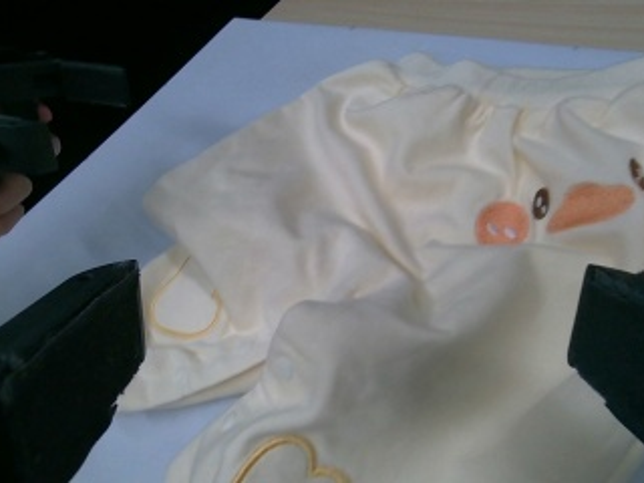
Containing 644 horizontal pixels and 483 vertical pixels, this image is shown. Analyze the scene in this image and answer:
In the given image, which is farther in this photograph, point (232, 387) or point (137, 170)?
point (137, 170)

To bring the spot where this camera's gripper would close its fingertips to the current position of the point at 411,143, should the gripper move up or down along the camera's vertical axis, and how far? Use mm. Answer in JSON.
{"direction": "up", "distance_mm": 63}

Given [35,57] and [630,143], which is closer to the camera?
[630,143]

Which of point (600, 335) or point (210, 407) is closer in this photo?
point (600, 335)

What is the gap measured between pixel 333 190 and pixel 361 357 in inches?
5.36

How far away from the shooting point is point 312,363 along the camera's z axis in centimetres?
16.6

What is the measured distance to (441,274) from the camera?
0.673ft

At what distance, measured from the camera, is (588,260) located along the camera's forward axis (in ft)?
0.60

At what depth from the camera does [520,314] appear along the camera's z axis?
0.18 meters

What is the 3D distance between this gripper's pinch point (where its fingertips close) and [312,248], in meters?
0.12

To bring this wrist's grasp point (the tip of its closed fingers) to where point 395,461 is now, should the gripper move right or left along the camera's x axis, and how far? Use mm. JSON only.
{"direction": "right", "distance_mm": 21}

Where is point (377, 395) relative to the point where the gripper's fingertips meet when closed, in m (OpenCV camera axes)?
(0.014, 0.050, 0.049)

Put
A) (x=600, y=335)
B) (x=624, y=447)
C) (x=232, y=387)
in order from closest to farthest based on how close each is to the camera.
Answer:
1. (x=600, y=335)
2. (x=624, y=447)
3. (x=232, y=387)

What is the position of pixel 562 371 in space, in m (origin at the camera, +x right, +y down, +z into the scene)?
(0.090, 0.049, 0.165)

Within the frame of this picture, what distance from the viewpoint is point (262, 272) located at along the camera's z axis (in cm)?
23.7

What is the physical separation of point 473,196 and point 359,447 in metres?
0.14

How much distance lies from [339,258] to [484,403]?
0.10 m

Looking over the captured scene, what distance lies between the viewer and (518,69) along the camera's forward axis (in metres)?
0.27

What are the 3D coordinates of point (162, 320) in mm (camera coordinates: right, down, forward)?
(-101, 50, 274)

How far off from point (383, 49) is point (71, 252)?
0.33 meters

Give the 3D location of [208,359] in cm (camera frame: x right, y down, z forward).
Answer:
(-6.2, 6.4, 23.7)

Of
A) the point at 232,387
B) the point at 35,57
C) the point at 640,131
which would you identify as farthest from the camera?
the point at 35,57

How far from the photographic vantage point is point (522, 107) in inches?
9.40

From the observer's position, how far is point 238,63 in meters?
0.46

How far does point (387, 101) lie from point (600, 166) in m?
0.13

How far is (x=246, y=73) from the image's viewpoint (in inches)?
17.46

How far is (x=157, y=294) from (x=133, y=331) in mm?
221
